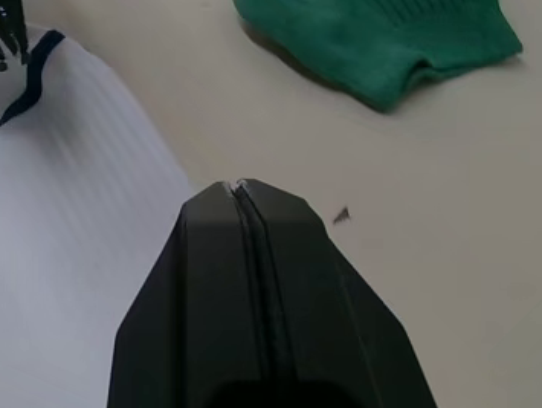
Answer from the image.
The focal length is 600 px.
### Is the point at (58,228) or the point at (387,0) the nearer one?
The point at (58,228).

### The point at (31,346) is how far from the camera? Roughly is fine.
14 centimeters.

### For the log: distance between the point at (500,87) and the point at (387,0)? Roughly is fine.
5 centimeters.

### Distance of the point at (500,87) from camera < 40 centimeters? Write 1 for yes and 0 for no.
1

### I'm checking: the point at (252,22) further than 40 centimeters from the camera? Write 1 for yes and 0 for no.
0

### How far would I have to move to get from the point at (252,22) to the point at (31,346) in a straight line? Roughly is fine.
14 centimeters.

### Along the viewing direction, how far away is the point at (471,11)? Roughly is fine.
22 centimeters.

